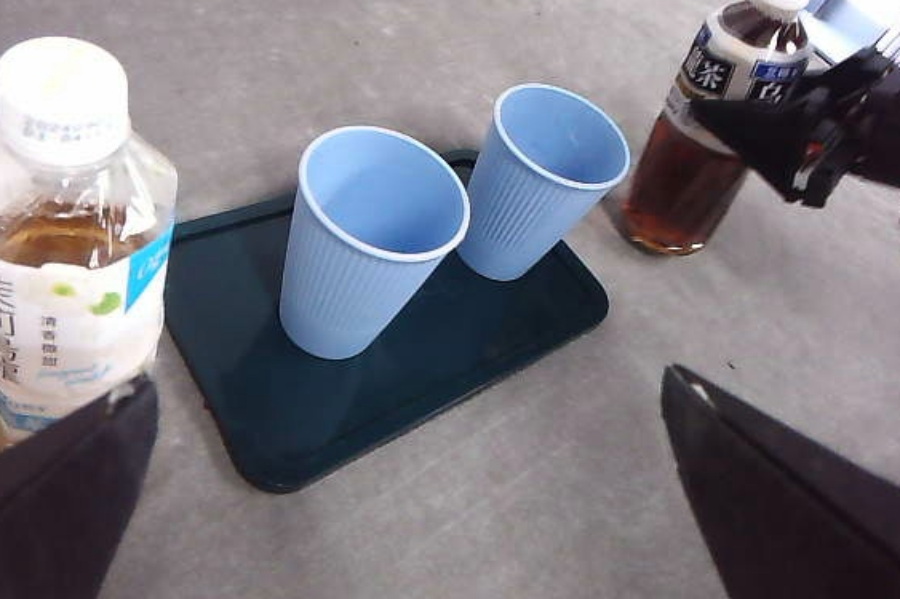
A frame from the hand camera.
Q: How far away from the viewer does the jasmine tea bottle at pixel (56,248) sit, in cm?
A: About 19.5 cm.
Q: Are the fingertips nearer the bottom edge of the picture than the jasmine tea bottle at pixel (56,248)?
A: Yes.
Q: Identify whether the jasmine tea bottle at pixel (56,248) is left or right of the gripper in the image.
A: Left.
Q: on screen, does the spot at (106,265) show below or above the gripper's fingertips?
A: Above.
